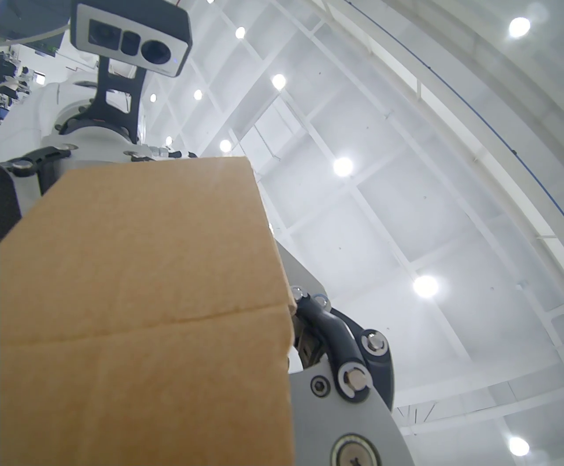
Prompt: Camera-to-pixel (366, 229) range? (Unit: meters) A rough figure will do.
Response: 5.4 meters

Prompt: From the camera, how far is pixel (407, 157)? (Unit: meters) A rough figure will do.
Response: 4.5 meters

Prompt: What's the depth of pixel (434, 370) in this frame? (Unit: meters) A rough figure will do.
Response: 4.9 meters

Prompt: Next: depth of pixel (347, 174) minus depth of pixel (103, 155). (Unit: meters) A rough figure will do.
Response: 5.2 meters

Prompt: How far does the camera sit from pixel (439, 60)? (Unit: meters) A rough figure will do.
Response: 3.7 meters

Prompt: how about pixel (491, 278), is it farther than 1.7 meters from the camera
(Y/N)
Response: Y

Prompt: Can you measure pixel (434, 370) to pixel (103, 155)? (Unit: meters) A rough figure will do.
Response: 7.0 meters

